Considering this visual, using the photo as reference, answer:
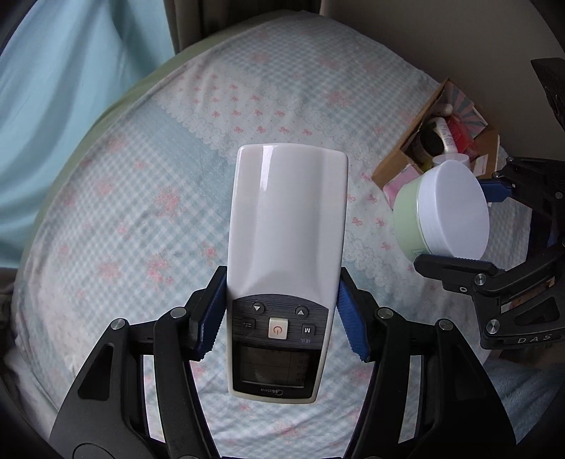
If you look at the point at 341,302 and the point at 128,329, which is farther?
the point at 341,302

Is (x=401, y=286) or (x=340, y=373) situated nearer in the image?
(x=340, y=373)

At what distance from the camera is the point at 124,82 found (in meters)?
0.497

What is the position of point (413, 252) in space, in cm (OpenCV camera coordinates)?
(8.8, 2.5, 12.7)

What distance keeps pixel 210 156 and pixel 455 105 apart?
540 millimetres

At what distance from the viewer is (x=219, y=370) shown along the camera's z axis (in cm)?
25.0

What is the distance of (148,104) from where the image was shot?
13.92 inches

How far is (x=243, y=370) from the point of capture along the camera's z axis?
10.2cm

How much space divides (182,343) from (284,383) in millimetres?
74

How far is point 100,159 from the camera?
32.1 centimetres

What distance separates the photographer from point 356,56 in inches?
16.55

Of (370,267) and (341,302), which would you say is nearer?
(341,302)

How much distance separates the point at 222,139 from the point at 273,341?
0.324 metres

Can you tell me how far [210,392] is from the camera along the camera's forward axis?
238mm

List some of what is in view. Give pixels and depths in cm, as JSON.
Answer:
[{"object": "white remote control", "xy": [286, 254], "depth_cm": 10.2}, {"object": "bed", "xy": [148, 183], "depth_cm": 31.8}]

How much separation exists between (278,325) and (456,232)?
113 mm

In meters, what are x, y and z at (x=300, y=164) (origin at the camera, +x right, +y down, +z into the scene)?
(0.008, -0.024, 0.102)

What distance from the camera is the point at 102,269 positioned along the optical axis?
27.5cm
